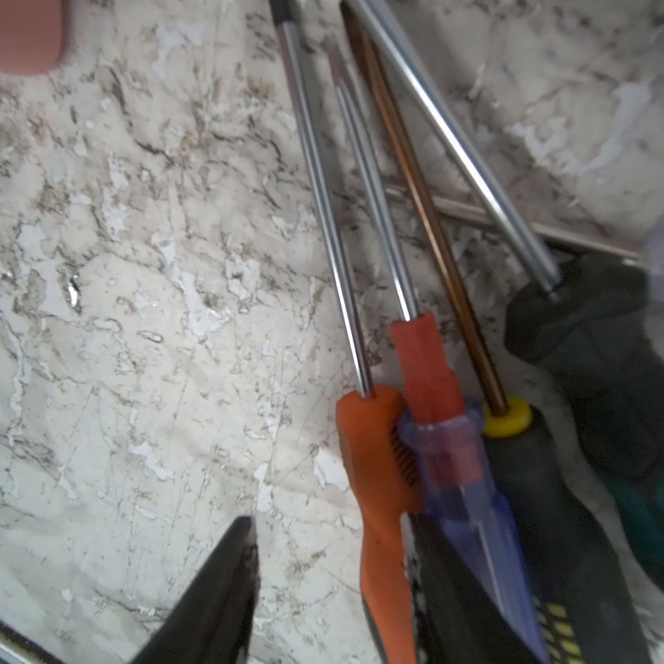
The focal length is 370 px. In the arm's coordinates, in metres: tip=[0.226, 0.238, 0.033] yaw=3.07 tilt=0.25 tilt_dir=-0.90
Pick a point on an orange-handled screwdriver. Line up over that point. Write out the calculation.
Orange-handled screwdriver: pixel (369, 459)
Spot straight below the gripper: (338, 473)
Error right in the image ≈ 0.011 m
Error up in the image ≈ 0.019 m
Image right, in the arm's axes = (cos(yaw), sin(yaw)) = (cos(3.07), sin(3.07)) = (-0.997, 0.072)
Image up, in the arm's axes = (-sin(yaw), cos(yaw)) = (-0.072, -0.997)
Move = error right * image right + error up * image up = 0.011 * (-0.997, 0.072) + 0.019 * (-0.072, -0.997) = (-0.012, -0.018) m
Target = tip + move = (0.226, 0.238) + (-0.012, -0.018) = (0.214, 0.220) m
Distance to move = sqrt((-0.012)^2 + (-0.018)^2) = 0.022 m
Lined up before the move (within 0.02 m)? 0.022 >= 0.02, so no
